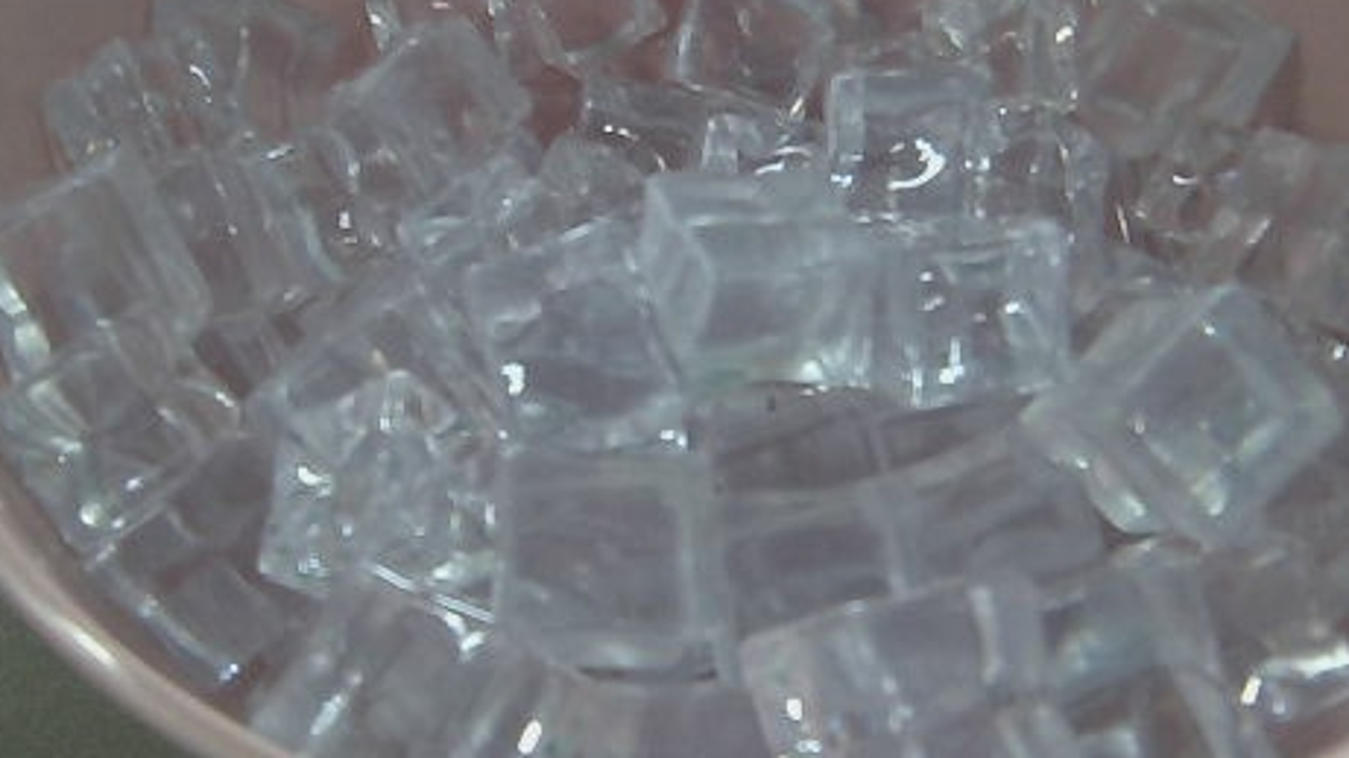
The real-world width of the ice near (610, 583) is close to 2.3cm.
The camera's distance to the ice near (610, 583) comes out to 14.3cm.
